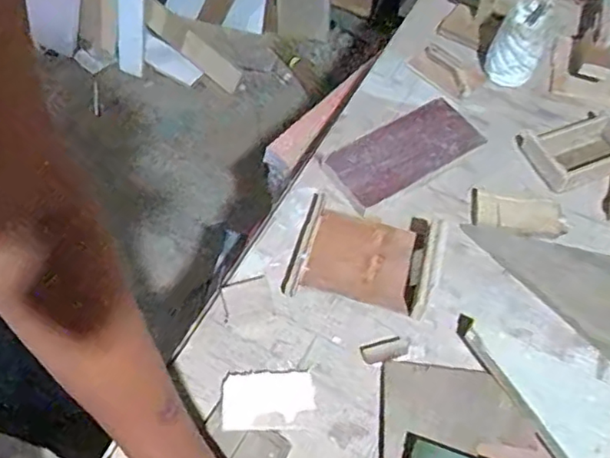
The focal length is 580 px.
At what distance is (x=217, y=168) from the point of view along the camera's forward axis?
1.634 metres

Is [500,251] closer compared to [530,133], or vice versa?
[500,251]

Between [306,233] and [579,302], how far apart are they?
0.303 m

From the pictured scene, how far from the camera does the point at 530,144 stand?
76.4 cm

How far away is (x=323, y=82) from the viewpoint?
188.2 cm

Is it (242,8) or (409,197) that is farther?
(242,8)

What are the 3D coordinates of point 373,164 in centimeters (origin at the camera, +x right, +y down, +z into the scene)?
(8.4, -7.9, 72.0)

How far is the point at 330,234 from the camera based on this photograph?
0.668 metres

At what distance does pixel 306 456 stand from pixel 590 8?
2.538 feet

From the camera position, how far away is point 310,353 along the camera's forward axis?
620 millimetres

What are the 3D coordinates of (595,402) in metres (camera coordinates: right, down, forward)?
(0.279, 0.166, 0.591)

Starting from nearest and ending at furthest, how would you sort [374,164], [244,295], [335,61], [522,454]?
[522,454] → [244,295] → [374,164] → [335,61]

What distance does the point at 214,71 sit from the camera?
1814 millimetres

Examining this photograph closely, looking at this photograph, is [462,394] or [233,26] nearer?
[462,394]

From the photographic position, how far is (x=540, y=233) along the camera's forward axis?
2.284ft

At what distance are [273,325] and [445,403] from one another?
18.9 cm

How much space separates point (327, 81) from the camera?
1890 millimetres

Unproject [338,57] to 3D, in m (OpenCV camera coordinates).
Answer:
(0.110, -0.569, 1.916)

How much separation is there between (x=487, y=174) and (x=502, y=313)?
0.624ft

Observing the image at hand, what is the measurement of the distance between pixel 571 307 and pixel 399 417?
0.749 ft

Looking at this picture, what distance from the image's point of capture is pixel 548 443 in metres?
0.568

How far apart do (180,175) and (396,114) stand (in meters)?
0.949

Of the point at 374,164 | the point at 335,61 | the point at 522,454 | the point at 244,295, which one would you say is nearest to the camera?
the point at 522,454
